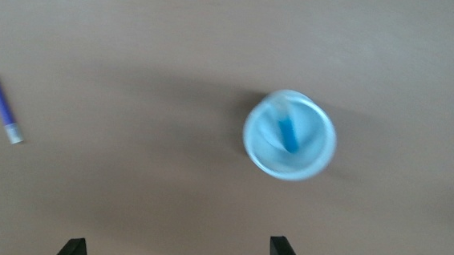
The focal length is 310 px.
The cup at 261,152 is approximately 9.5cm in width.
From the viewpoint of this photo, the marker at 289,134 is 37.3cm away.
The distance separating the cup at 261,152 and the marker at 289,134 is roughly 4.0cm.
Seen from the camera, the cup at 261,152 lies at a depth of 37.5cm.
